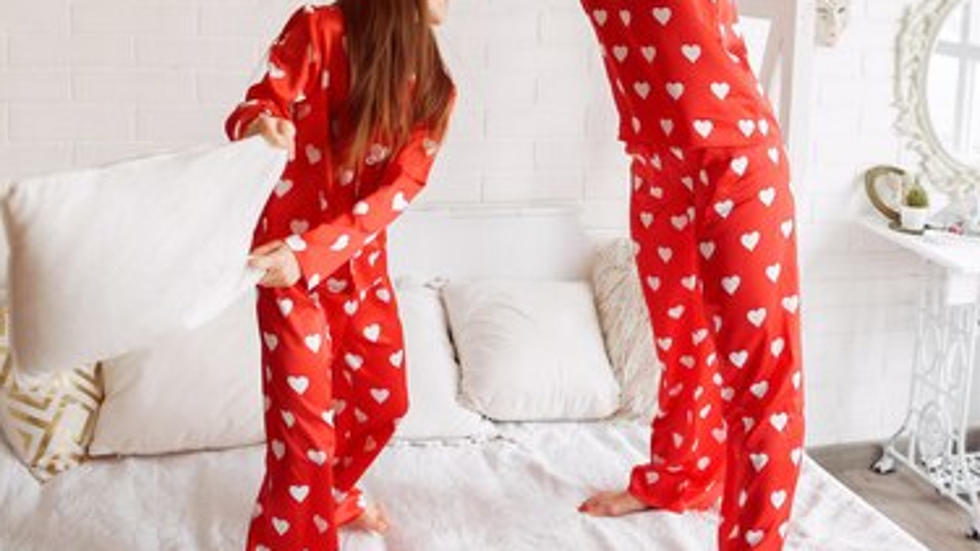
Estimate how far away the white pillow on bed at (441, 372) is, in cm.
304.1
